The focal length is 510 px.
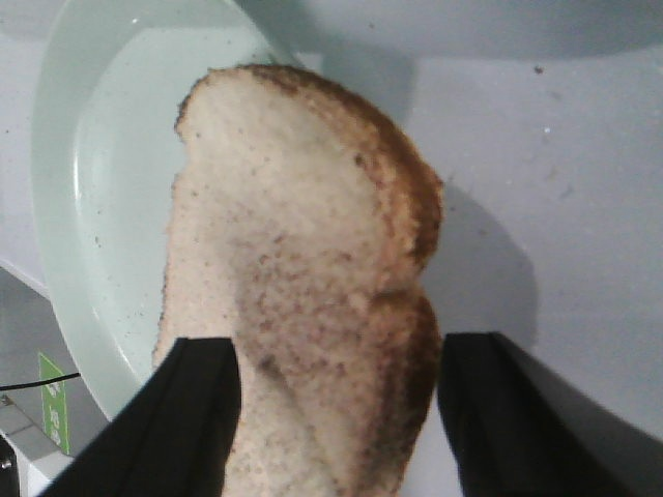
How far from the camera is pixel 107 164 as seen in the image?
0.756 feet

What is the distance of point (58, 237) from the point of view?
248 mm

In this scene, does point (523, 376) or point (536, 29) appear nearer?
point (523, 376)

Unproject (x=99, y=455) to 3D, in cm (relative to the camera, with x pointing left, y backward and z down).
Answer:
(3.7, -8.5, 3.6)

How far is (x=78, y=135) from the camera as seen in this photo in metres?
0.24

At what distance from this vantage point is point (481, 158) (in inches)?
5.03

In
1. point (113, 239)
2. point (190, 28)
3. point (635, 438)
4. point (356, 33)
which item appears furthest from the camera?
point (113, 239)

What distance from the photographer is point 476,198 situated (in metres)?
0.13

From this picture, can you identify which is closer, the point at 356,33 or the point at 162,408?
the point at 162,408

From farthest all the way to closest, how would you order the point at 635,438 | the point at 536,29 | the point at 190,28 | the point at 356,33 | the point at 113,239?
the point at 113,239, the point at 190,28, the point at 356,33, the point at 536,29, the point at 635,438

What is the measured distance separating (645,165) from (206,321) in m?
0.12

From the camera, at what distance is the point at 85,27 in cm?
20.0

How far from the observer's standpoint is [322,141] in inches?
4.12

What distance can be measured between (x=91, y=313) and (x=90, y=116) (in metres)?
0.09

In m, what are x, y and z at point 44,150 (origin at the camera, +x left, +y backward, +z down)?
(0.130, -0.236, -0.039)

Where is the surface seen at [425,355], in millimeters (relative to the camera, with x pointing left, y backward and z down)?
(-20, -103, 24)

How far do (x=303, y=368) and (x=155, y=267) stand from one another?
0.12 m

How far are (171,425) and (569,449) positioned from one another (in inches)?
2.51

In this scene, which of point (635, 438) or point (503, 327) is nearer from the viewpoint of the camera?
point (635, 438)

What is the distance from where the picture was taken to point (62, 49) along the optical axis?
209 mm

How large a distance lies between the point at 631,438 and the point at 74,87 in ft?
0.77

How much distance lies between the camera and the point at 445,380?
10.8 centimetres

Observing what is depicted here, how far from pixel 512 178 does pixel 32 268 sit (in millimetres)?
306
